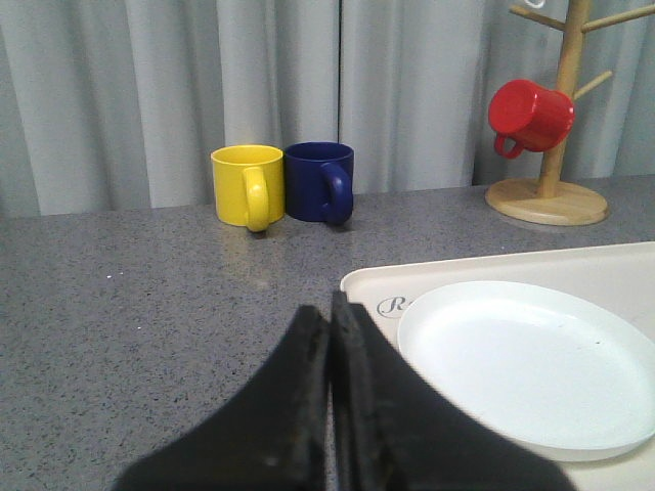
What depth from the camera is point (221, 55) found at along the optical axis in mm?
623

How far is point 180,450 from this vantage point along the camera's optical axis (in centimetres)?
6.1

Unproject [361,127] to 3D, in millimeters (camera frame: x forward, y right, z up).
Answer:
(678, 45, 129)

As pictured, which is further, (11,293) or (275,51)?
(275,51)

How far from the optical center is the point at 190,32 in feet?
2.063

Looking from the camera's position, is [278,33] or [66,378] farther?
[278,33]

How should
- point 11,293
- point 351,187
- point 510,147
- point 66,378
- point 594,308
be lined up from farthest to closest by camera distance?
point 510,147
point 351,187
point 11,293
point 594,308
point 66,378

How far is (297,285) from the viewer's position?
0.486m

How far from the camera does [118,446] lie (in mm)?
311

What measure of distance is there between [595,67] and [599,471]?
1.963 ft

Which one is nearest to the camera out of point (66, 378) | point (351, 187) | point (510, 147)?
point (66, 378)

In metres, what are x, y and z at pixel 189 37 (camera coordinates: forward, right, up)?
(0.630, -0.173, 0.231)

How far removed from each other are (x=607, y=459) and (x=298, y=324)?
28.2 centimetres

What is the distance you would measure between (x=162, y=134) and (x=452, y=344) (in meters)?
0.445

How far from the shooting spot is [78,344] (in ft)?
1.333

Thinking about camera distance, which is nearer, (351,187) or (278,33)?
(351,187)

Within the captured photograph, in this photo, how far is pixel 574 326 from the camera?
0.411 m

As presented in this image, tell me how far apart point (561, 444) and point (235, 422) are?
304 millimetres

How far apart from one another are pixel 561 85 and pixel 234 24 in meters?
0.398

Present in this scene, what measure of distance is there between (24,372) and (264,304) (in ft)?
0.622

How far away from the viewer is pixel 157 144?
25.38 inches

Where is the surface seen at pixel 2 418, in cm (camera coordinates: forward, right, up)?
(33.3, -21.5, -13.0)

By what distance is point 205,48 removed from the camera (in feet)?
2.095
